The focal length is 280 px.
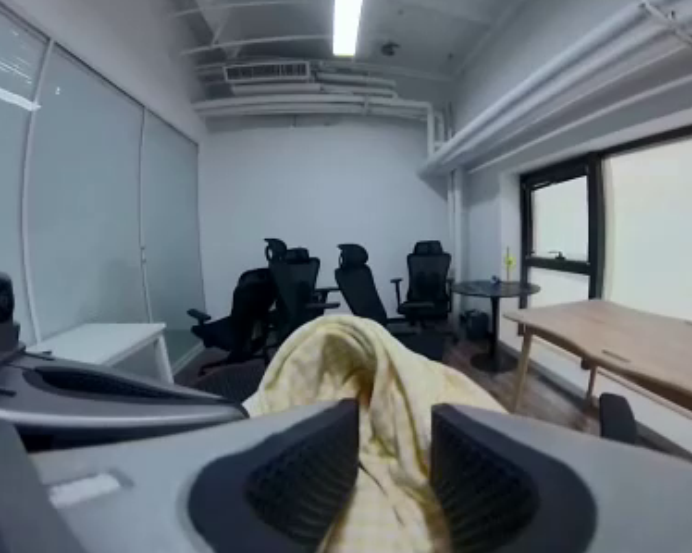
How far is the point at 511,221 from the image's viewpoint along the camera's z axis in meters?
2.771

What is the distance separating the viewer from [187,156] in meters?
3.175

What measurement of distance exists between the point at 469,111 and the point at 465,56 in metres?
0.788

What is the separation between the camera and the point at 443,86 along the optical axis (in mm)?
3437

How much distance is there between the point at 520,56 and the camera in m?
1.883

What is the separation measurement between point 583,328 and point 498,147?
7.856 feet

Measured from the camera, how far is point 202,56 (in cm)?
290.2

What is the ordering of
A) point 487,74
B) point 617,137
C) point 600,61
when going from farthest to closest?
1. point 487,74
2. point 617,137
3. point 600,61

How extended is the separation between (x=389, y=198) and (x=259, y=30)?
2721 millimetres

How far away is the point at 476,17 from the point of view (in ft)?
6.806

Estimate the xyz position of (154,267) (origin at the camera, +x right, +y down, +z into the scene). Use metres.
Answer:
(-1.942, -0.081, 2.608)

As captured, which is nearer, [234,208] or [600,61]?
[600,61]

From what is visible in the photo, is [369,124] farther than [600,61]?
Yes

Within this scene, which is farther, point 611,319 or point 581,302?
point 581,302

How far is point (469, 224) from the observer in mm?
3580

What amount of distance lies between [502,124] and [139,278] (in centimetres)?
345.4

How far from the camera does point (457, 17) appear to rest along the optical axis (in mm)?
2194

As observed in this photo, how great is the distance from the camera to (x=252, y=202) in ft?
11.979

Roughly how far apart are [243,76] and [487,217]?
3429 millimetres

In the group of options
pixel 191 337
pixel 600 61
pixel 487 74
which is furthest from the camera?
pixel 191 337

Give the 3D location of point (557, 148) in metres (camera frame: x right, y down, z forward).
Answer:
(1.778, -1.097, 1.840)

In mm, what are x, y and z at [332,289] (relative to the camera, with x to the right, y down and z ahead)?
(-162, 149, 3219)

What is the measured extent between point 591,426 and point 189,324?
13.416 feet
